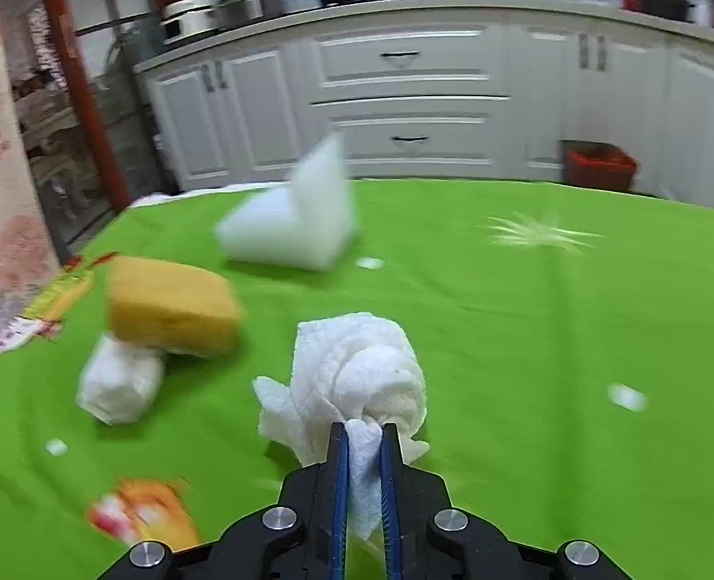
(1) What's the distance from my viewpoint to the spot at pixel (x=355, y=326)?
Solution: 13.5 cm
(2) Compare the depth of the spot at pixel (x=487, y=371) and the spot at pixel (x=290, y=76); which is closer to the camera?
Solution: the spot at pixel (x=487, y=371)
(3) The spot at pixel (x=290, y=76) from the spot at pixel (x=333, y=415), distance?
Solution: 161.2 cm
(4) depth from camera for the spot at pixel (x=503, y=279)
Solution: 21.9 cm
